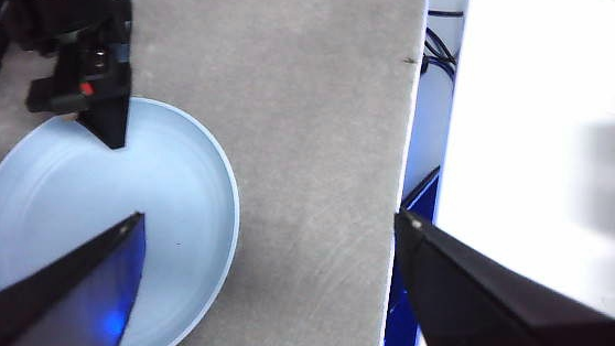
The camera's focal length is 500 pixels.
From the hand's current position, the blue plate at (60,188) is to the left.
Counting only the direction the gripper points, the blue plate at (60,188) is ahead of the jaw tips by 24 centimeters.
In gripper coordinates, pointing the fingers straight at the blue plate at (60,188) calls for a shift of 17 centimeters left and 11 centimeters down.
